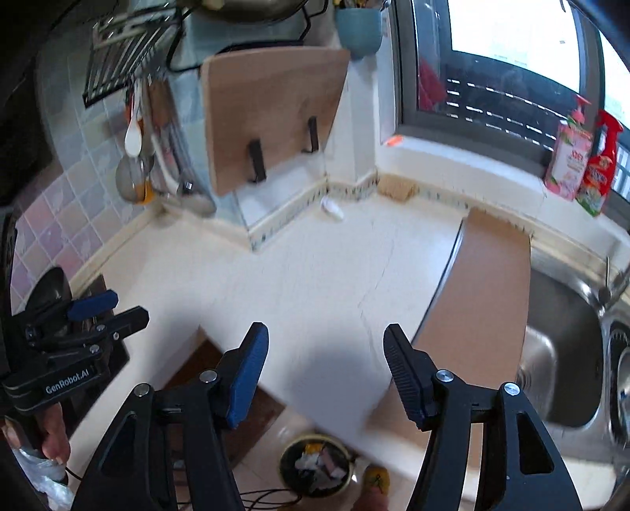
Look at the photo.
### Distance of the surface at <249, 366> relative to the flat brown board at <488, 283>?
41.9 cm

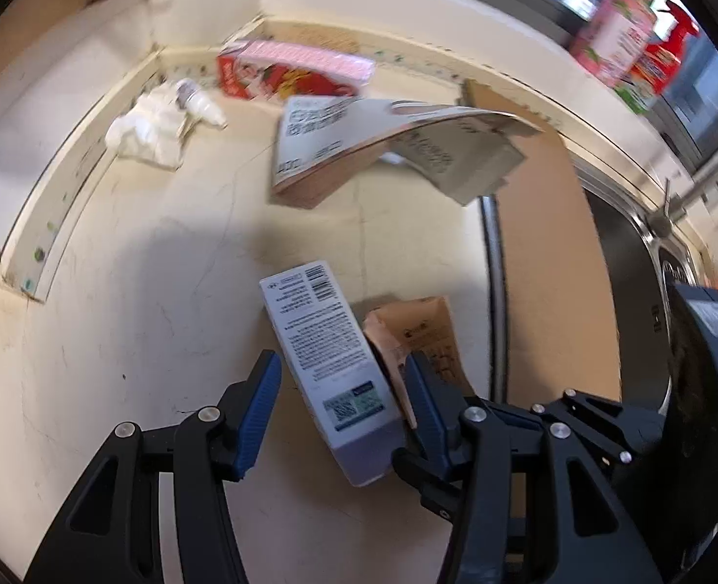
### Distance of the small bottle at <198, 101> relative to the bent cardboard sleeve at <381, 140>?
16.9 cm

